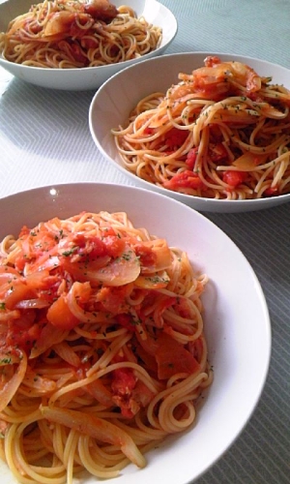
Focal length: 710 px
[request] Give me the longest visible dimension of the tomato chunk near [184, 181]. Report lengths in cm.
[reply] 4.2
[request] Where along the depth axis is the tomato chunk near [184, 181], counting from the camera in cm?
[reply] 81.0
